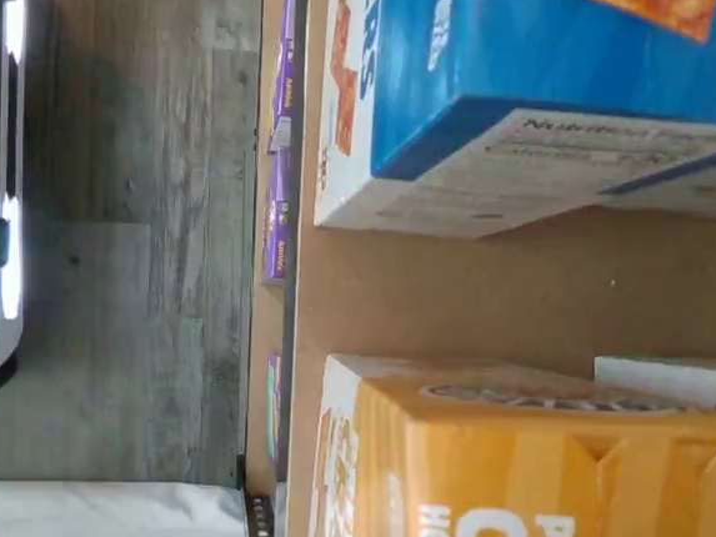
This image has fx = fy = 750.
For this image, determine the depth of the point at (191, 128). approximately 1045 millimeters
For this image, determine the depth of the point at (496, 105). approximately 125 millimeters
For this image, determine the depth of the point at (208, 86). approximately 1052 millimeters
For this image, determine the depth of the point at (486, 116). approximately 132 millimeters
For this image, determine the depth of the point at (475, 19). approximately 122 millimeters
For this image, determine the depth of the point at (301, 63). approximately 361 millimeters
